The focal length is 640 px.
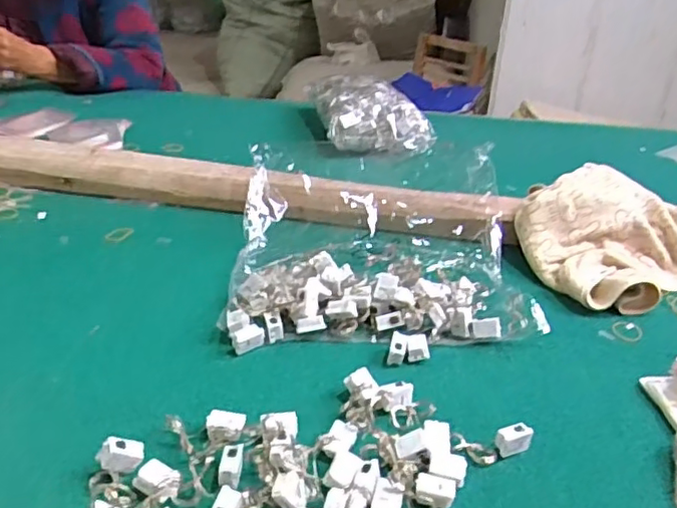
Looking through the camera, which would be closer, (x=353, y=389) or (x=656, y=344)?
(x=353, y=389)

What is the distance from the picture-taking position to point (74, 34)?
4.727ft

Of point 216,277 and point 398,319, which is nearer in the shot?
point 398,319

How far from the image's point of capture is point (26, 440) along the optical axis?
498 millimetres

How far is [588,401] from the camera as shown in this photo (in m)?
0.555

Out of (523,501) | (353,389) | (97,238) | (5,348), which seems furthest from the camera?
(97,238)

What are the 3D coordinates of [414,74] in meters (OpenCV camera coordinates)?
(0.299, -0.701, 2.491)

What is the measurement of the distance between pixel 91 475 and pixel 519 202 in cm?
56.1

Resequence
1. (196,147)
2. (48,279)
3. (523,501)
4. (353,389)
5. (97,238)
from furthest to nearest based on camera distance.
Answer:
(196,147)
(97,238)
(48,279)
(353,389)
(523,501)

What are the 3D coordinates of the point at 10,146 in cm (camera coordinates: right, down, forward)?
(-46.8, -15.4, 94.8)

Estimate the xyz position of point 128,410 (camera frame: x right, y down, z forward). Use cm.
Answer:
(-16.9, 12.6, 52.8)

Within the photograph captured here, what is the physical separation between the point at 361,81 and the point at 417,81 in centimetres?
136.1

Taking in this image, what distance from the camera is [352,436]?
0.491 metres

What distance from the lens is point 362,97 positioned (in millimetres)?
1094

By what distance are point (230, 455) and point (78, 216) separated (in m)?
0.481

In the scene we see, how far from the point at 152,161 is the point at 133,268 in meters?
0.222

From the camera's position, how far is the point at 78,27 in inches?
56.68

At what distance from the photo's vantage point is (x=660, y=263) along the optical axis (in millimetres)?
766

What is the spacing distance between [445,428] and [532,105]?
1797 millimetres

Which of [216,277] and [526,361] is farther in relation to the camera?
[216,277]

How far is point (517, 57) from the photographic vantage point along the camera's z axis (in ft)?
7.542

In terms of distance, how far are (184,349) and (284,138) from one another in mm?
632

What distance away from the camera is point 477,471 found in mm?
484
